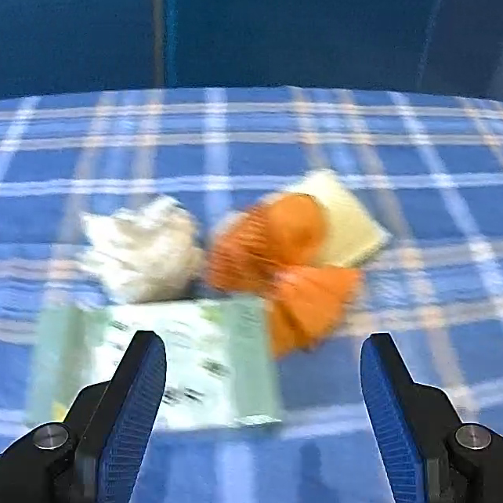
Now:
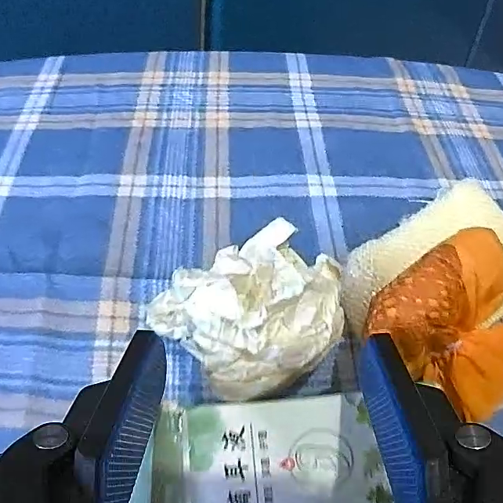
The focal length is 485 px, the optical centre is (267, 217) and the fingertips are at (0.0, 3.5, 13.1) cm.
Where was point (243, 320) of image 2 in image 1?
[123, 243]
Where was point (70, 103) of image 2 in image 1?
[41, 131]
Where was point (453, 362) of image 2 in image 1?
[283, 289]
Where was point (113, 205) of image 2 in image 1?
[66, 199]
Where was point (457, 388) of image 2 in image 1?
[290, 310]
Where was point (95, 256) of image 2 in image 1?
[51, 232]
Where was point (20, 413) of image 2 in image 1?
out of view
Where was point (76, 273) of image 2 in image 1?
[38, 243]
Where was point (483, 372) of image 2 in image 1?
[310, 299]
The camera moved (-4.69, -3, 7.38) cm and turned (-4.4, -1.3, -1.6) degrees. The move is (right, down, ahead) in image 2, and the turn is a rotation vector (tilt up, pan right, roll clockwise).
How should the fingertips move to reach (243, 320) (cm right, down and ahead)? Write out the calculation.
In image 1: (123, 243)
Lens distortion: small
Without the rotation = (123, 243) rotated by (4.4, 1.3, 1.6) degrees = (135, 202)
Shift in y = 202 − 320 = -118 px
Pixels from centre = 202 − 217 = -15 px
Depth = (focal length × move down − pixels from centre × move ahead) / shift = (485 × (-3) − (-15) × 7.38) / (-118) = (-1455 − (-110.7)) / (-118) = -1344.3 / (-118) = 11.4 cm
Right of the camera = (x − centre x) × depth / focal length = (243 − 267) × 11.4 / 485 = -0.6 cm
Down from the camera = (y − centre y) × depth / focal length = (320 − 217) × 11.4 / 485 = 2.4 cm
Offset = (right, down, depth) − fingertips = (-0.6, 2.4, 11.4) − (0.0, 3.5, 13.1) = (-0.6, -1.1, -1.7) cm
If I closed now, would that point be between the fingertips? maybe
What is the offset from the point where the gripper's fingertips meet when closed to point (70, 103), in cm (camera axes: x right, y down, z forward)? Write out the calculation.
In image 1: (41, 131)
Lens distortion: too large to triangulate
Depth by eye ≈ 24.6 cm
Right of the camera ≈ -10.8 cm
Down from the camera ≈ -6.3 cm
Offset = (right, down, depth) − fingertips = (-10.8, -6.3, 24.6) − (0.0, 3.5, 13.1) = (-10.8, -9.8, 11.5) cm
If I closed now, would that point be between the fingertips? no
